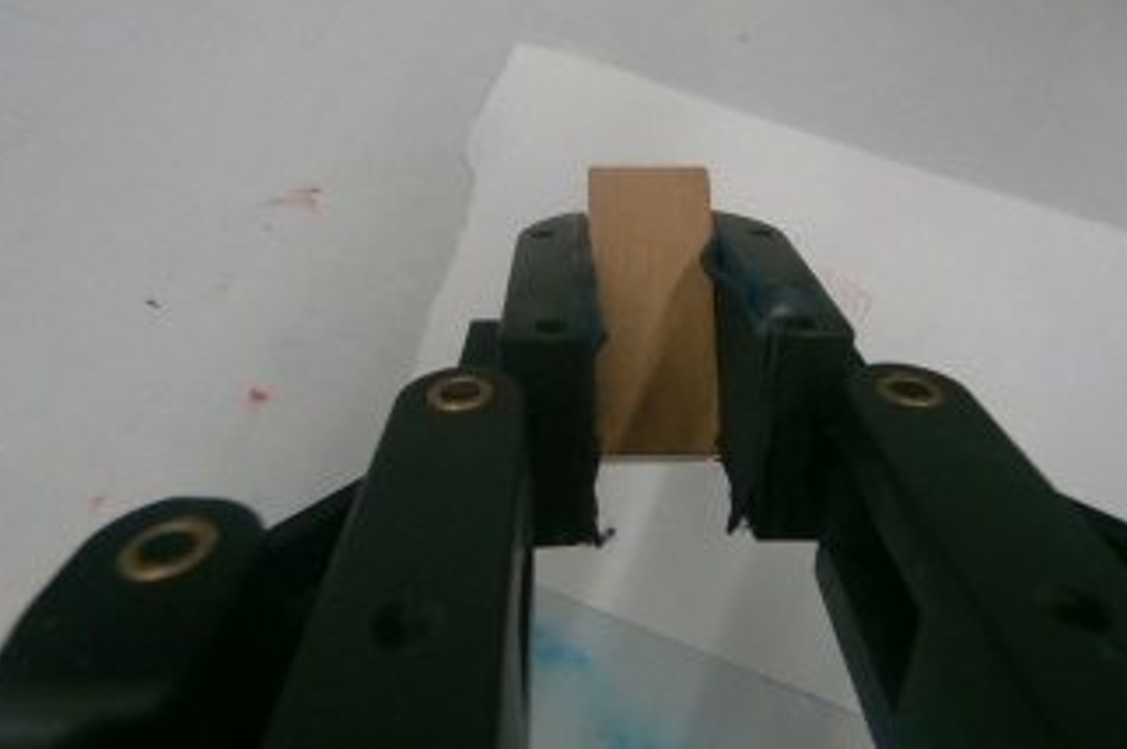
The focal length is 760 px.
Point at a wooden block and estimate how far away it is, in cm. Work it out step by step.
Pixel: (649, 201)
Edge pixels: (647, 171), (659, 454)
Size in the image = sqrt((659 - 647)**2 + (454 - 171)**2) = 283 px
Real size ~ 3.8 cm
Distance = focal length * real size / size in the image = 760 * 3.8 / 283 = 10.2 cm
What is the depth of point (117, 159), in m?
0.17
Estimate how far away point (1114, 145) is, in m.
0.16
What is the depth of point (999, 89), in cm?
16.6
